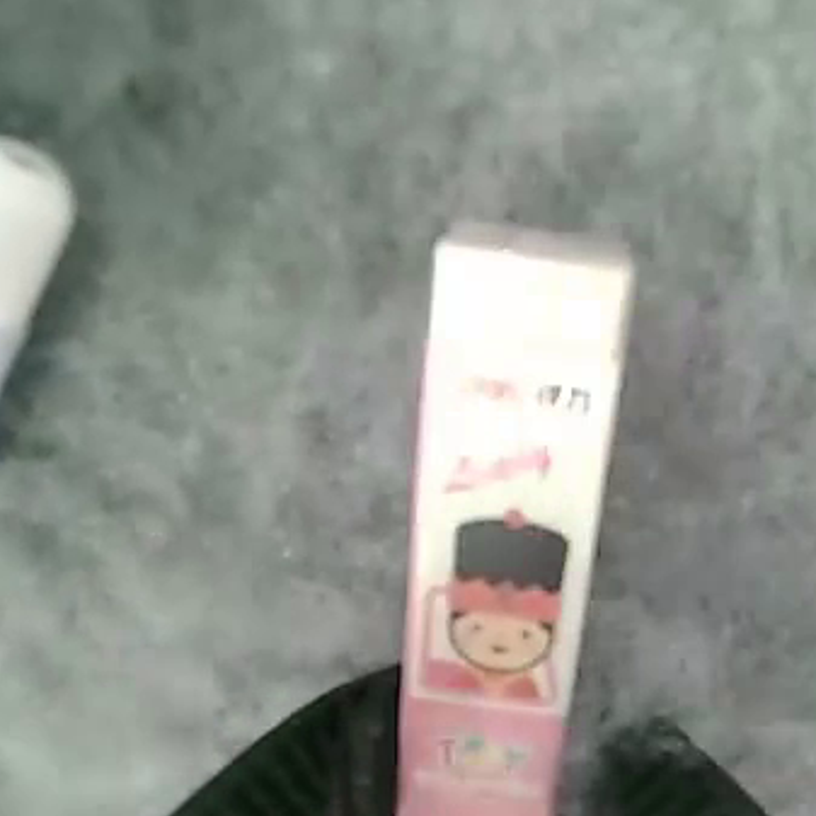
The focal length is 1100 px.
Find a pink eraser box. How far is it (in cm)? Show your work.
Pixel: (526, 345)
Endpoints: (413, 527), (594, 549)
Size in pixels = √((594 - 413)² + (549 - 527)²) = 182 px
Actual size ≈ 1.8 cm
Depth = focal length × actual size / size in pixels = 1100 × 1.8 / 182 = 10.9 cm
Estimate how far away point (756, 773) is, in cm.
13.9
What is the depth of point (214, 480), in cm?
12.4
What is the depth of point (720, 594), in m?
0.129
